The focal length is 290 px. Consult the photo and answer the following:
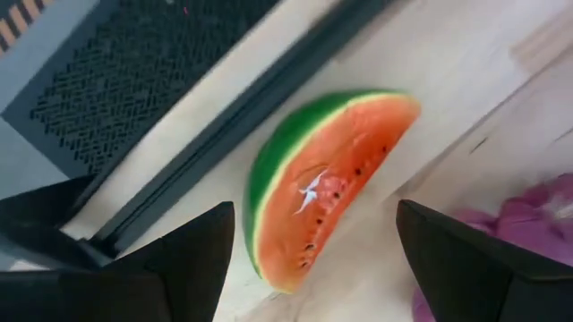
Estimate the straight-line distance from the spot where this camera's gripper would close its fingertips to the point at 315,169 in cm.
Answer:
5.2

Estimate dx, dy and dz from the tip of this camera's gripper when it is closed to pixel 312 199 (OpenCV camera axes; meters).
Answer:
(0.003, 0.002, 0.058)

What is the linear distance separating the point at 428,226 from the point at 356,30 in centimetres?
12.9

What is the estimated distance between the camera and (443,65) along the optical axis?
18.3 cm

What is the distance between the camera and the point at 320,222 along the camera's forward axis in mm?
180

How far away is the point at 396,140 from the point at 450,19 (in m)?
0.08

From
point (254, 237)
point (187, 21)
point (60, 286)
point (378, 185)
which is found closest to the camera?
point (60, 286)

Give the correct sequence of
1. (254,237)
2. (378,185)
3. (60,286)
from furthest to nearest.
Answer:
1. (378,185)
2. (254,237)
3. (60,286)

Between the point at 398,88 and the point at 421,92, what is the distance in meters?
0.01

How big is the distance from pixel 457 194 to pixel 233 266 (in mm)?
163

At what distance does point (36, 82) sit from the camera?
455mm

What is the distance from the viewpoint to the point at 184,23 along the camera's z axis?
440 mm

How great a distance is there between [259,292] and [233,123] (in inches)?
4.77

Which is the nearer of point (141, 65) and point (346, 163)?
point (346, 163)

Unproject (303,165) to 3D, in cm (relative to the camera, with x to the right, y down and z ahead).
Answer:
(0.7, 0.1, 15.5)

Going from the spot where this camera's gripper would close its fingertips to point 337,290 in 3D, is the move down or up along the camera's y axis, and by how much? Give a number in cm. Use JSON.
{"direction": "down", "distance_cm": 7.2}

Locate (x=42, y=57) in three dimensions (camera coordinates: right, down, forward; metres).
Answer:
(-0.392, -0.169, 0.455)

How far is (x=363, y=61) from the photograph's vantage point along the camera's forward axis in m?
0.18

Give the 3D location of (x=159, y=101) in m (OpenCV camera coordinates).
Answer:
(-0.205, -0.099, 0.458)

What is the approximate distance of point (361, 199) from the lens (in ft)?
0.65

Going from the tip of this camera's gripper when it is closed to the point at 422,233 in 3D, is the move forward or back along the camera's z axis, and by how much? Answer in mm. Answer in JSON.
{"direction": "back", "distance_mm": 21}

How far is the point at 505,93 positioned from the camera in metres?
0.18

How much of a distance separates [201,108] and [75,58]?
1.345 feet

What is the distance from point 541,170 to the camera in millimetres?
192

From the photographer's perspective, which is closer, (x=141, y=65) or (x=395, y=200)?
(x=395, y=200)

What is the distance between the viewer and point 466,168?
0.631ft

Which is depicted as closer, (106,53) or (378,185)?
(378,185)
